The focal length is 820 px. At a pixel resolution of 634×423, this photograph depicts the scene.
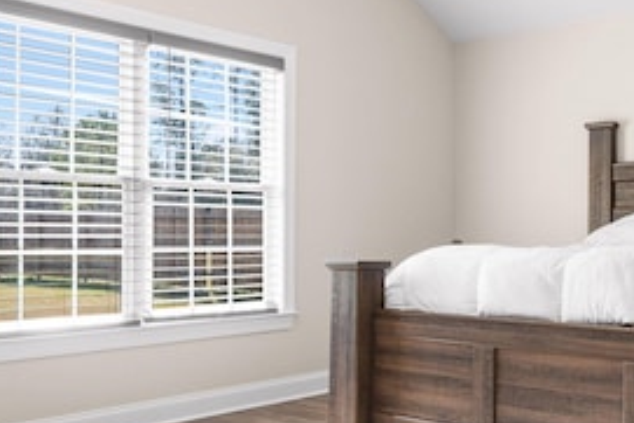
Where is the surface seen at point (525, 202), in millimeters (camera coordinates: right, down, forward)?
(1388, -62, 5320)

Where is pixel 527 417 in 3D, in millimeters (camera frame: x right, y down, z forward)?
(719, 704, 2708)

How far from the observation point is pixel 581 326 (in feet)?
8.51

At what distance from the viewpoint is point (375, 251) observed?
5.12 m

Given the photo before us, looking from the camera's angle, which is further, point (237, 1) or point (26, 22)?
point (237, 1)

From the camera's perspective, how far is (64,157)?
3826 mm

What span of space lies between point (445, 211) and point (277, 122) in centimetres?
156

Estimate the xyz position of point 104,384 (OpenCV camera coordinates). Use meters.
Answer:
(-0.95, 0.79, 3.90)

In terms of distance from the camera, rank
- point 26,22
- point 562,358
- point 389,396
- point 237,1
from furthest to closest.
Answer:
point 237,1 > point 26,22 > point 389,396 > point 562,358

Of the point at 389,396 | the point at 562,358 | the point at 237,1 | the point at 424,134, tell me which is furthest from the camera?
the point at 424,134

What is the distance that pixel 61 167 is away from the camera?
3.82m

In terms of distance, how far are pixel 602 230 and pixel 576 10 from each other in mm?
1489

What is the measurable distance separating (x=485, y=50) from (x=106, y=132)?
9.08 feet

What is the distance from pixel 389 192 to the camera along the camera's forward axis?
5.25m

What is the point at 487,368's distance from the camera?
9.28 feet

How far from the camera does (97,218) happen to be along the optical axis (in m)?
3.92

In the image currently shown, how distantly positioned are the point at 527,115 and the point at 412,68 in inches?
32.5

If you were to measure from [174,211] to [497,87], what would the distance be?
97.2 inches

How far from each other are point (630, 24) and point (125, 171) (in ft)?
10.0

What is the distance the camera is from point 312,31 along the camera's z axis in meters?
4.84

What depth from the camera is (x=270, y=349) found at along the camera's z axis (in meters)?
4.55

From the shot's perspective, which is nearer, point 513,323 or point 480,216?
point 513,323

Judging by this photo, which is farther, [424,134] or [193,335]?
[424,134]
